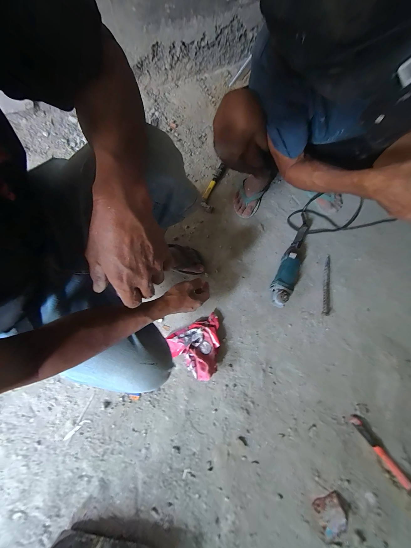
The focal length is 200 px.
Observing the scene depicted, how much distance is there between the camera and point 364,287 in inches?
28.41

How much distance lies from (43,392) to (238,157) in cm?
92.0

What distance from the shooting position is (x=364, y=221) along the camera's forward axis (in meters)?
0.78

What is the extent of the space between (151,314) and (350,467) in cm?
77.5

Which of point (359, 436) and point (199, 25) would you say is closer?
point (359, 436)

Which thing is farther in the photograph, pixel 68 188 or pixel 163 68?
pixel 163 68

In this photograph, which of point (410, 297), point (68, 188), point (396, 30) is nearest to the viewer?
point (396, 30)

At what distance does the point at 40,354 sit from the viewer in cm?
27.7

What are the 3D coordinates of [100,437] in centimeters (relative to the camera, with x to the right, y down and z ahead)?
(-33.4, 52.0, 62.4)

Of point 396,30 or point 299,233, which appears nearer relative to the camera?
point 396,30

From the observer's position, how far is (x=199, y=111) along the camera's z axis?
902 millimetres

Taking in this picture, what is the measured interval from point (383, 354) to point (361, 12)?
85.0 cm

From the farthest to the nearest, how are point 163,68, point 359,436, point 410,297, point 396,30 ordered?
1. point 163,68
2. point 410,297
3. point 359,436
4. point 396,30

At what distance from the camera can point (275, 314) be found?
0.70m

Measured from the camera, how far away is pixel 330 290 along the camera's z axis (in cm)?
71.9

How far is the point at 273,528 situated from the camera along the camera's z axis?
56.5 cm

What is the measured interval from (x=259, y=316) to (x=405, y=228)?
67.5 cm

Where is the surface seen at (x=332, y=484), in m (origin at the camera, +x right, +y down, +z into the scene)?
(0.378, 0.628, 0.584)

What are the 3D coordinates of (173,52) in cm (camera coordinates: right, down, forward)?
(-12.8, -88.6, 78.4)

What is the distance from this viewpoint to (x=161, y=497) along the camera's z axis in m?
0.59

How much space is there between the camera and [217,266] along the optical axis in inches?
28.76

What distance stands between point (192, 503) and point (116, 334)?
25.32 inches

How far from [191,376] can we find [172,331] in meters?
0.17
